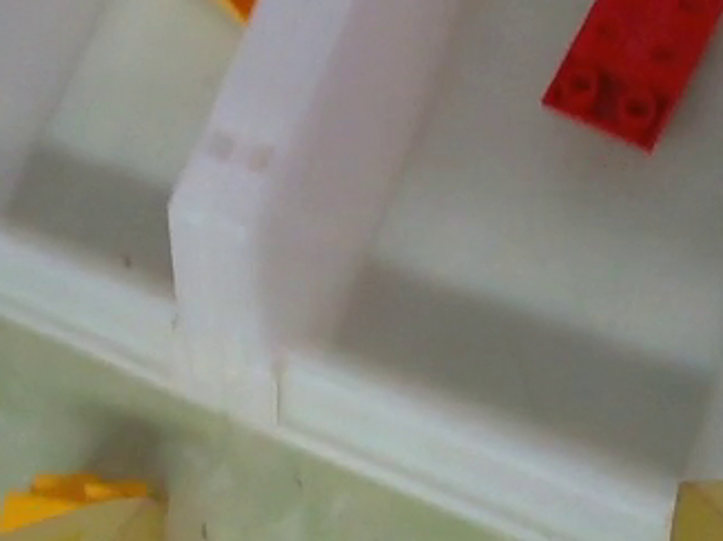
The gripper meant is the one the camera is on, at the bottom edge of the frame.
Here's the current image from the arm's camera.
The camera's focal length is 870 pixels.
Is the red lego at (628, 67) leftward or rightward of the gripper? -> right
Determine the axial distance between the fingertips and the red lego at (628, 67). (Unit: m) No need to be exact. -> 0.15 m
